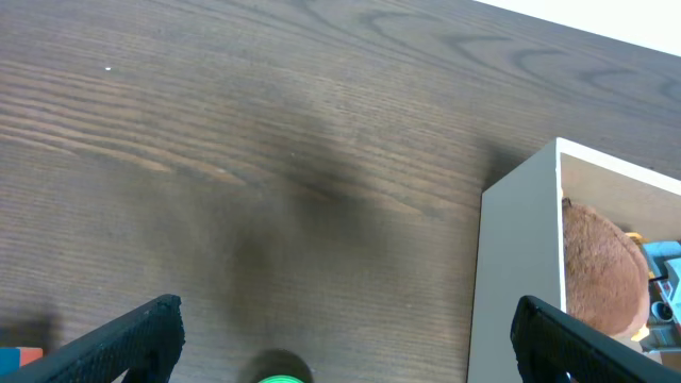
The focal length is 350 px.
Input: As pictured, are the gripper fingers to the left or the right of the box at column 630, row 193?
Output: Left.
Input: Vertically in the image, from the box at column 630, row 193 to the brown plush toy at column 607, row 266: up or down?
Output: Down.
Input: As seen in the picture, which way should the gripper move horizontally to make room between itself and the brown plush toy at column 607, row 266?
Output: Left.
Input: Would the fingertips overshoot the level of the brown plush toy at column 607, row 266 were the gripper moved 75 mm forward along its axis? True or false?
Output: False.
